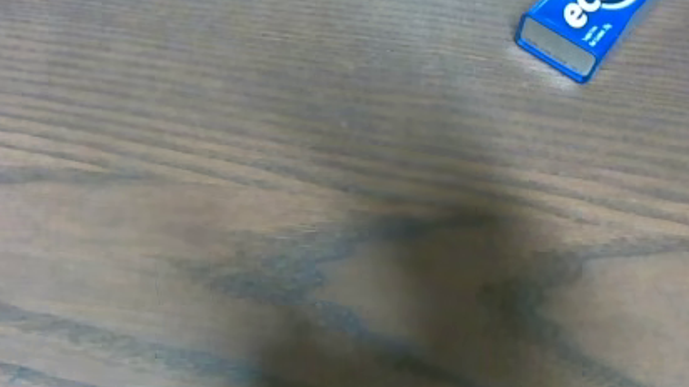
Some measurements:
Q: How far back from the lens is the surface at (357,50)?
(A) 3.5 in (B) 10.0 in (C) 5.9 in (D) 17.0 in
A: B
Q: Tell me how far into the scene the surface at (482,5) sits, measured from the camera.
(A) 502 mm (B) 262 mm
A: B
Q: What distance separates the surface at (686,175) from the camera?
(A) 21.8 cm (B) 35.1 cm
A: A
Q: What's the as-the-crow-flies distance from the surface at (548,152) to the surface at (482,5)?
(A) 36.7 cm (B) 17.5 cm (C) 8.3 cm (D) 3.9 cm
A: C
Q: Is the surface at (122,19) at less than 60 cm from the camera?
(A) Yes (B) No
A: A
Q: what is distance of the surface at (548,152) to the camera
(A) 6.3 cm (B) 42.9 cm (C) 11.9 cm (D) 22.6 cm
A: D
